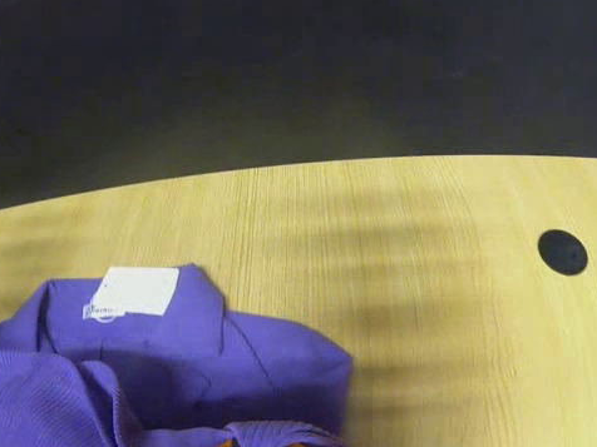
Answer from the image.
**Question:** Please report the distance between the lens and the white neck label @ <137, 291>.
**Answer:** 34.6 centimetres

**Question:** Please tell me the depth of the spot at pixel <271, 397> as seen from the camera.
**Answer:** 26.5 centimetres

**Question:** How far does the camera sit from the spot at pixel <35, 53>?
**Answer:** 25.1 centimetres

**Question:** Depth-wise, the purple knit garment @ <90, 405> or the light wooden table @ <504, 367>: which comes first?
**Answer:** The purple knit garment

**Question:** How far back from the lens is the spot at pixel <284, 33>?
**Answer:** 27.3 centimetres

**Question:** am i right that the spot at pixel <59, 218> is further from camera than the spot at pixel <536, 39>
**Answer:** Yes

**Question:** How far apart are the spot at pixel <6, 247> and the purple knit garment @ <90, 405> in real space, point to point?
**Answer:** 41.3 centimetres

